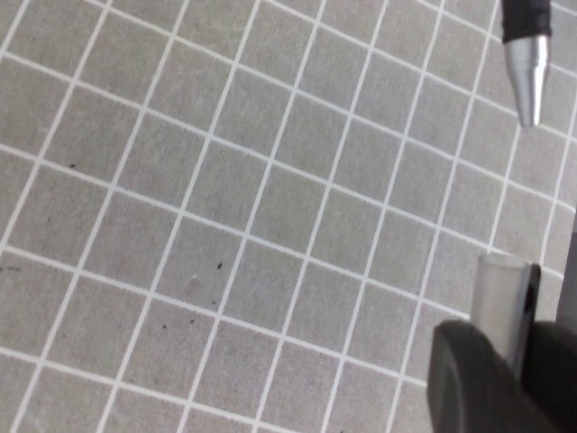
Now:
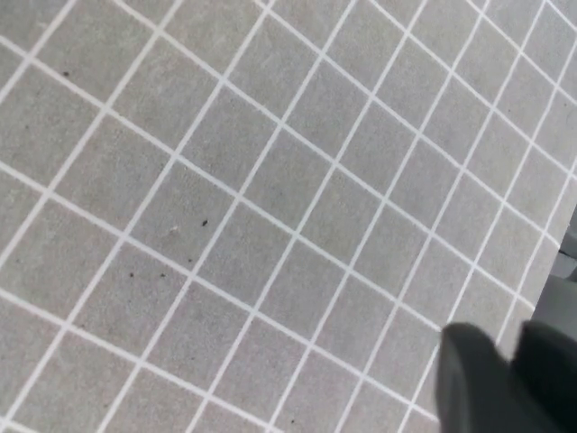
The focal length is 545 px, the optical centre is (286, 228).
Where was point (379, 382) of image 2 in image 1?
[418, 380]
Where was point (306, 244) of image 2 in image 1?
[318, 263]
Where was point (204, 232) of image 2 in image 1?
[221, 274]
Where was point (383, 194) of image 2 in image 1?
[382, 201]
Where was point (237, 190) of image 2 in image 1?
[243, 230]
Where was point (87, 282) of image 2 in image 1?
[126, 342]
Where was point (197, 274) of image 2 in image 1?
[223, 314]
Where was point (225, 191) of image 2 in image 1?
[232, 233]
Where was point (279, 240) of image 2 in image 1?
[292, 266]
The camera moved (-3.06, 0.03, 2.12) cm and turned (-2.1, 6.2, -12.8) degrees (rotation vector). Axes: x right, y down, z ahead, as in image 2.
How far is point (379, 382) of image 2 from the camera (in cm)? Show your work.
Match in image 1: (418, 380)
Lens distortion: small
Without the rotation = (418, 380) rotated by (2.1, -6.2, 12.8) degrees = (323, 375)
Parallax in x = 323 - 379 = -56 px
Pixels from centre = 323 - 286 = 37 px
Depth = (focal length * move right - pixels from centre * move ahead) / parallax = (545 * (-3.06) - 37 * 2.12) / (-56) = (-1667.7 - 78.44) / (-56) = -1746.14 / (-56) = 31.2 cm
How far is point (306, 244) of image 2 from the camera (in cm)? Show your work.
Match in image 1: (318, 263)
Lens distortion: small
Without the rotation = (318, 263) rotated by (2.1, -6.2, 12.8) degrees = (253, 243)
Parallax in x = 253 - 306 = -53 px
Pixels from centre = 253 - 286 = -33 px
Depth = (focal length * move right - pixels from centre * move ahead) / parallax = (545 * (-3.06) - (-33) * 2.12) / (-53) = (-1667.7 - (-69.96)) / (-53) = -1597.74 / (-53) = 30.1 cm
